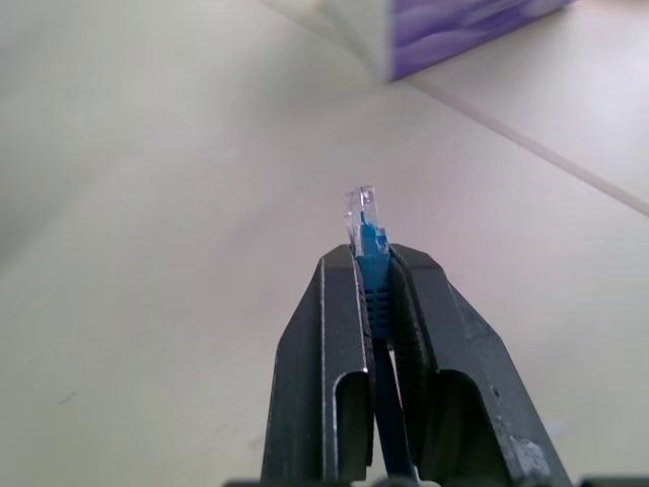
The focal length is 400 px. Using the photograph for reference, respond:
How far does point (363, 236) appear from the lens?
0.089m

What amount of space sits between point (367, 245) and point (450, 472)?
45mm

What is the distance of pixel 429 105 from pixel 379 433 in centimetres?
20.3

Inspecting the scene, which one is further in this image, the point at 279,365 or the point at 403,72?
the point at 403,72

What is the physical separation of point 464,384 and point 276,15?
0.302 m

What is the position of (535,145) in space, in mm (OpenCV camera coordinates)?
(116, -52, 213)

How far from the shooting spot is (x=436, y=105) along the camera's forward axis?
229mm

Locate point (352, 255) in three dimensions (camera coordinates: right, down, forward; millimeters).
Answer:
(7, 3, 86)

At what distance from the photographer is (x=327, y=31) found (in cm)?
27.4

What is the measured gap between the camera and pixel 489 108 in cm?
22.9

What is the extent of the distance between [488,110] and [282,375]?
0.218 meters

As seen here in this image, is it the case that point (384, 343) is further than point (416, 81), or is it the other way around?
point (416, 81)

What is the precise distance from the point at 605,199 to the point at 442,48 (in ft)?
0.417

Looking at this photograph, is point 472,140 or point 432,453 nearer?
point 432,453

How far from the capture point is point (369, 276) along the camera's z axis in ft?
0.280

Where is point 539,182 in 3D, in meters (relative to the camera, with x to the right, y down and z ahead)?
(0.109, -0.030, 0.195)

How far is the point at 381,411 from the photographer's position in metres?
0.071

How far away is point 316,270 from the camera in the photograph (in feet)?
0.265

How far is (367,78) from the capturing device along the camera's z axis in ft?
0.806

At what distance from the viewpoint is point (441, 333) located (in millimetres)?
64
